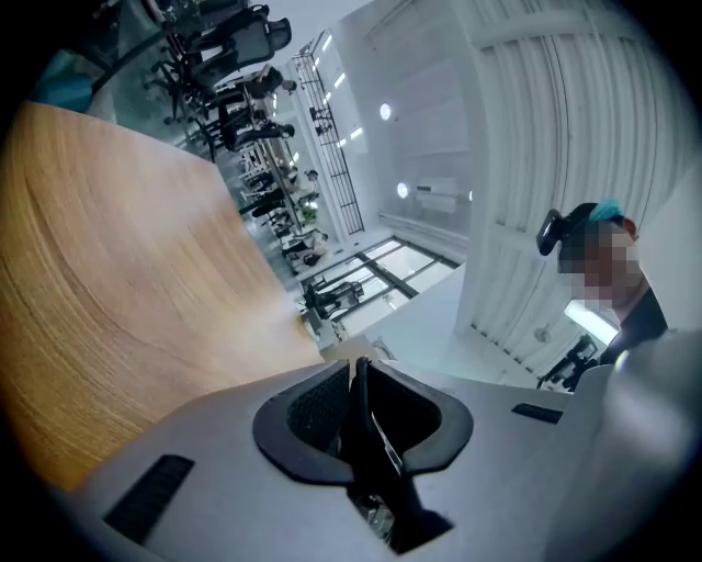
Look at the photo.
Question: What's the camera depth reading for the spot at (433, 253)? Measure in metres. Reply in plain English.
Answer: It's roughly 5.42 m from the lens.

Question: Find the depth of the spot at (308, 141). Measure in metres. Reply in plain English.
Answer: I'd say 4.69 m.

Question: What distance separates the spot at (341, 240) from the camera? Measure in metres. Reply in plain English.
Answer: I'd say 6.80 m.

